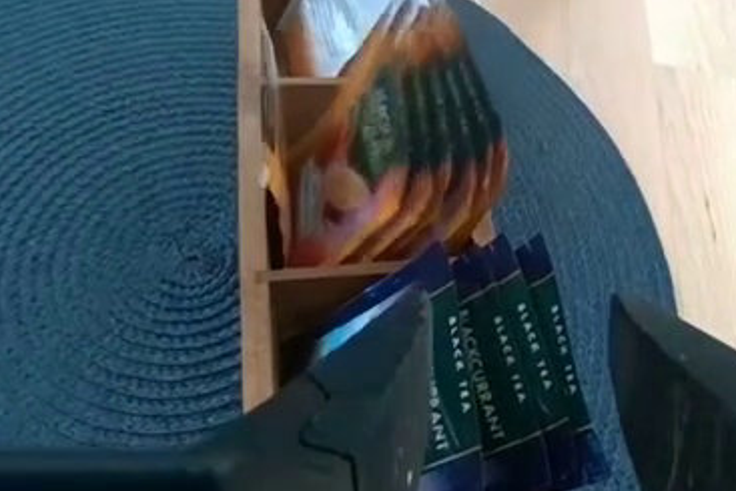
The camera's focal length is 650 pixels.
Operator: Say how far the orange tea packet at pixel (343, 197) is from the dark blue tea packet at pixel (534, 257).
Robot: 0.064 meters
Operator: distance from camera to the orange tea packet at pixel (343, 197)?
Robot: 0.203 meters
